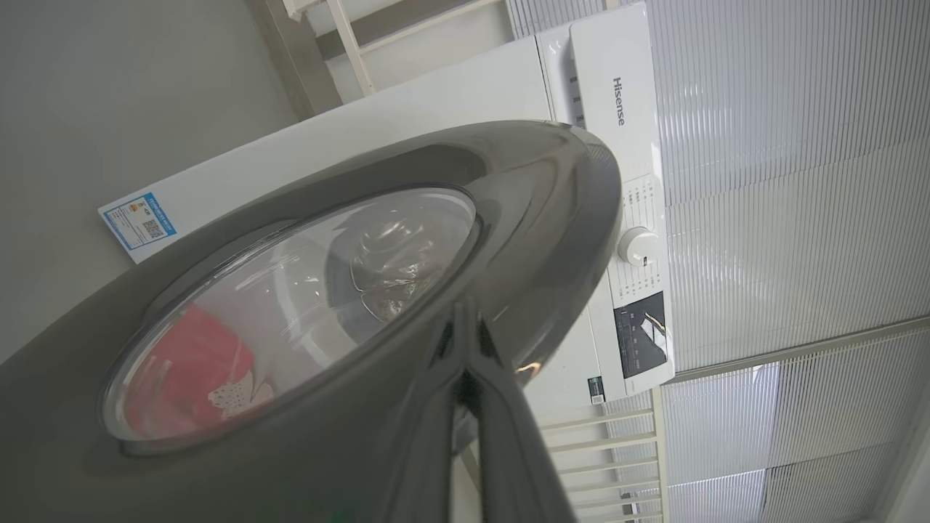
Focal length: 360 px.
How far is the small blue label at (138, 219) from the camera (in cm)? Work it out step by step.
True size ≈ 6.5 cm
Edges: (130, 201), (148, 243)
Size in the image = sqrt((148 - 130)^2 + (243 - 201)^2) = 46 px
Depth = focal length * true size / size in the image = 360 * 6.5 / 46 = 50.9 cm
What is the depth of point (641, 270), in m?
0.541
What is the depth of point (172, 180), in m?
0.484
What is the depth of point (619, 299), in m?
0.564
